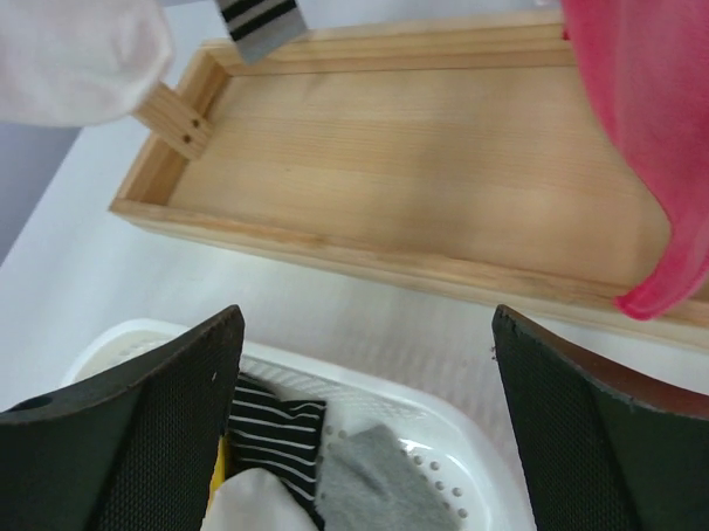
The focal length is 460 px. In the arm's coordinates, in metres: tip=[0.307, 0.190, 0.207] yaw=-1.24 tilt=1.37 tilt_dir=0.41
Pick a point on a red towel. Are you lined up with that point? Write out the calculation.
Red towel: pixel (659, 36)
Going straight down, the gripper lands at: (480, 408)
Gap right in the image ≈ 0.121 m
Gap up in the image ≈ 0.118 m
Image right, in the arm's axes = (cos(yaw), sin(yaw)) = (cos(-1.24), sin(-1.24)) = (0.325, -0.946)
Image up, in the arm's axes = (-sin(yaw), cos(yaw)) = (0.946, 0.325)
Move = gap right × image right + gap up × image up = 0.121 × (0.325, -0.946) + 0.118 × (0.946, 0.325) = (0.151, -0.076) m
Target = tip + move = (0.307, 0.190) + (0.151, -0.076) = (0.458, 0.114) m
Distance to move = √(0.151² + (-0.076)²) = 0.169 m
Lined up (within 0.02 m)? 0.169 ≥ 0.02, so no
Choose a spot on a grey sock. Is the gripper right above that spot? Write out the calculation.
Grey sock: pixel (261, 13)
Going straight down, the gripper lands at: (480, 408)
Gap right in the image ≈ -0.139 m
Gap up in the image ≈ 0.345 m
Image right, in the arm's axes = (cos(yaw), sin(yaw)) = (cos(-1.24), sin(-1.24)) = (0.325, -0.946)
Image up, in the arm's axes = (-sin(yaw), cos(yaw)) = (0.946, 0.325)
Move = gap right × image right + gap up × image up = -0.139 × (0.325, -0.946) + 0.345 × (0.946, 0.325) = (0.281, 0.244) m
Target = tip + move = (0.307, 0.190) + (0.281, 0.244) = (0.588, 0.434) m
Distance to move = √(0.281² + 0.244²) = 0.372 m
Lined up (within 0.02 m)? 0.372 ≥ 0.02, so no
